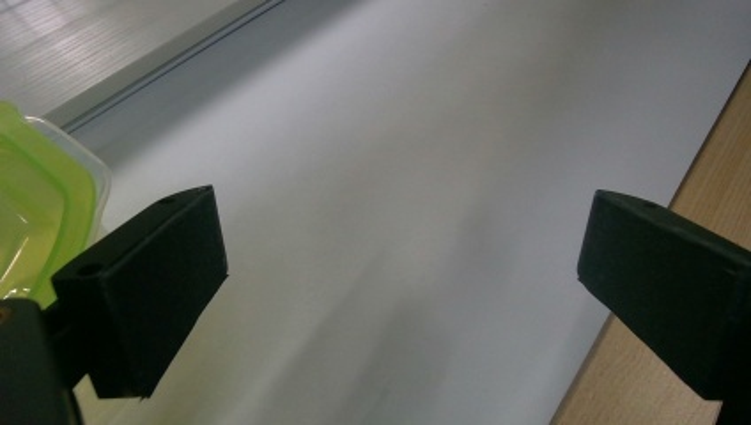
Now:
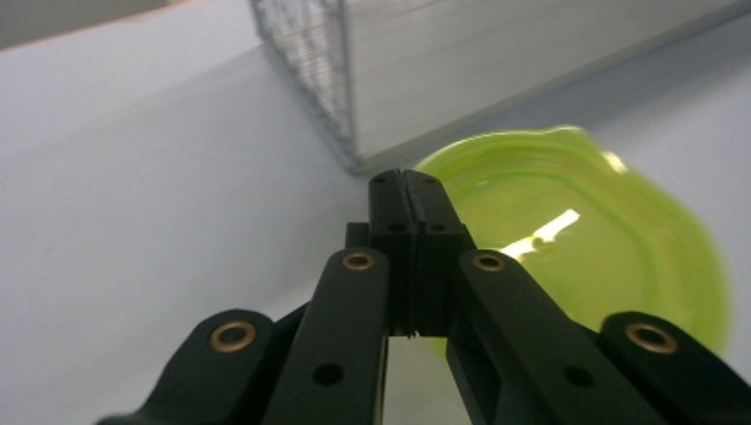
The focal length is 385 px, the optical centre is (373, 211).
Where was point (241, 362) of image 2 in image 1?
on the gripper
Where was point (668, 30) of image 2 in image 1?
out of view
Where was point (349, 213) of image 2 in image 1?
out of view
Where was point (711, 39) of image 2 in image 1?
out of view
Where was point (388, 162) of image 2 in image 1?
out of view
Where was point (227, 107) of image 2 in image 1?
out of view
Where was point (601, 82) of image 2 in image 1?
[241, 36]
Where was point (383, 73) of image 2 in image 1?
out of view
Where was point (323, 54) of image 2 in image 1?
out of view
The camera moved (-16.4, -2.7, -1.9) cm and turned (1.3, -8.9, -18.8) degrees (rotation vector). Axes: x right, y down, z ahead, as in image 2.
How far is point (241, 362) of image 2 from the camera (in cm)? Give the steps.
Same point in image 1: it moves with the camera, so can't triangulate
Depth by eye ≈ 5.6 cm
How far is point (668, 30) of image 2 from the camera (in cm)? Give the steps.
Same point in image 1: out of view, so can't triangulate
Depth by eye ≈ 27.2 cm
